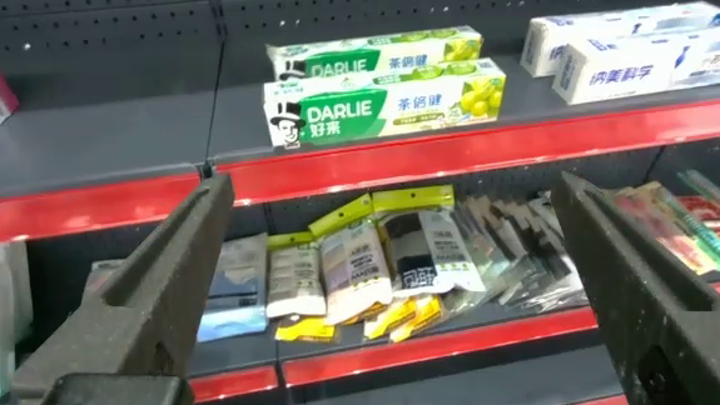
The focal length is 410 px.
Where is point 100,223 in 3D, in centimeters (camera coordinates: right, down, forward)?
(-24.7, 2.0, 39.0)

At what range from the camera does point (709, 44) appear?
42.5 centimetres

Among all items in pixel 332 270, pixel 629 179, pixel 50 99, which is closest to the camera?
pixel 50 99

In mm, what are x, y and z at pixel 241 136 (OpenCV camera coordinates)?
(-121, -67, 417)

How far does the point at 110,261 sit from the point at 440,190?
68.3cm

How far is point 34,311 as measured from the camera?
0.780 meters

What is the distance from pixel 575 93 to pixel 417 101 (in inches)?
6.96

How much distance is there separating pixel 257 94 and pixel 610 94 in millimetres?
391

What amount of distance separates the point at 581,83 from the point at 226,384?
0.672 m

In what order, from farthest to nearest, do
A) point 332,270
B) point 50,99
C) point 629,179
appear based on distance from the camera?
1. point 629,179
2. point 332,270
3. point 50,99

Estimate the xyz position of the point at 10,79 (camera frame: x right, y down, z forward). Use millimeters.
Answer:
(-450, -159, 525)

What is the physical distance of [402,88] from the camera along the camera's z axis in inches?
14.72

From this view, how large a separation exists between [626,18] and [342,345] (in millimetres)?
612

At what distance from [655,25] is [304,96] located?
1.387 feet

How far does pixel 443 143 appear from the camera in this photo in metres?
0.409

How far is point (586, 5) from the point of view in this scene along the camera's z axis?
685 millimetres

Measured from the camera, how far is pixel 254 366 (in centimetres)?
68.1

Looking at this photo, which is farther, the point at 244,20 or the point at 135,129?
the point at 244,20

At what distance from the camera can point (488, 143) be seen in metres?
0.411

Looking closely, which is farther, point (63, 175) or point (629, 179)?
point (629, 179)

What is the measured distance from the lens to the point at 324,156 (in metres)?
0.398

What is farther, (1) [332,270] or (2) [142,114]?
(1) [332,270]

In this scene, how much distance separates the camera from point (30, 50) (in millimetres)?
555
